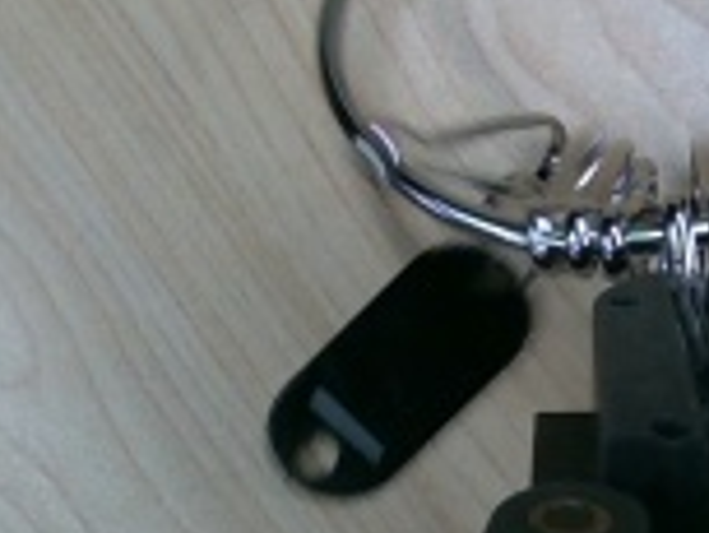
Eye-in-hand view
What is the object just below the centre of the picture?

A black tag

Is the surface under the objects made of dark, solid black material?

No, it's pale with wood grain.

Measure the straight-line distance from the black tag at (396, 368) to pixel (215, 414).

It's about 29 mm.

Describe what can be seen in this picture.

A black tag lies by a large metal ring strung with smaller metal rings on a pale wood-grain surface, with dark gripper-like parts at the lower right.

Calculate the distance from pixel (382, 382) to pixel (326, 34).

roughly 56 mm

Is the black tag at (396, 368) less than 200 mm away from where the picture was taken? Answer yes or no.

yes

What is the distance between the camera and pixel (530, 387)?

Its depth is about 155 mm.

